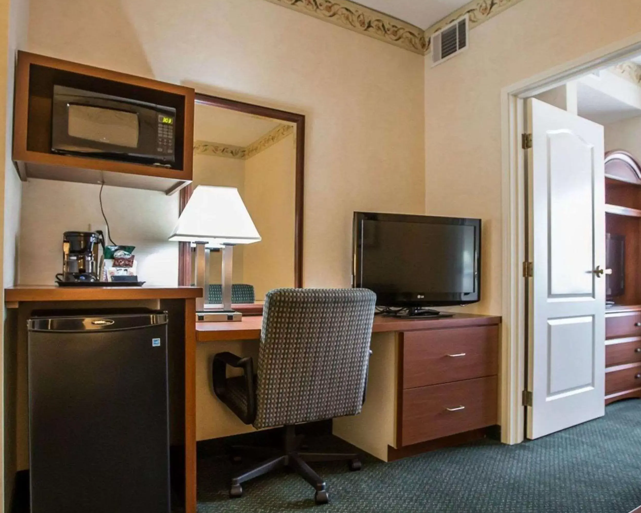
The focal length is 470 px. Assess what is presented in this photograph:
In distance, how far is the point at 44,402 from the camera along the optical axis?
62.1 inches

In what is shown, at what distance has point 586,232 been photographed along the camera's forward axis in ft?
10.1

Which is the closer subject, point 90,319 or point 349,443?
point 90,319

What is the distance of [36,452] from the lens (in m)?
1.57

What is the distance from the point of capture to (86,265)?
1.96 meters

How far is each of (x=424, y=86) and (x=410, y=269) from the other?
1.46 meters

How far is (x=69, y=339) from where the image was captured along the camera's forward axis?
161 centimetres

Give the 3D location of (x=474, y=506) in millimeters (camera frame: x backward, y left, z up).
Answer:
(-1967, -633, -1025)

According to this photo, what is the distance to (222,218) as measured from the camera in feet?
7.48

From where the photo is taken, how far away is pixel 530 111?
2771 millimetres

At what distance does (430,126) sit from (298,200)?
47.3 inches

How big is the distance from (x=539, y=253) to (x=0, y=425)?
8.77 ft

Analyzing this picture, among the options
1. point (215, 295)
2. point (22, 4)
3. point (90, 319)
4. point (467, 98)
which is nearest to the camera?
point (90, 319)

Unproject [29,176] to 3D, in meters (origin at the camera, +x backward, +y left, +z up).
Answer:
(-2.09, 1.27, 0.35)

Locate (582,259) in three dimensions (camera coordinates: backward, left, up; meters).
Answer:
(-3.03, -1.68, -0.02)

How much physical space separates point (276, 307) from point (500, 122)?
6.08ft

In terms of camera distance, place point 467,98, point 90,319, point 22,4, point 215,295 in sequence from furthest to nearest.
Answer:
1. point 467,98
2. point 215,295
3. point 22,4
4. point 90,319

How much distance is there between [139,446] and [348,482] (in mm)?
988

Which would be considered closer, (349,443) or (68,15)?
(68,15)

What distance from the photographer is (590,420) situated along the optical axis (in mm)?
3100

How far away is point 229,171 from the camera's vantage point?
257cm

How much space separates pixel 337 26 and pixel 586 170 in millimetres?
1871
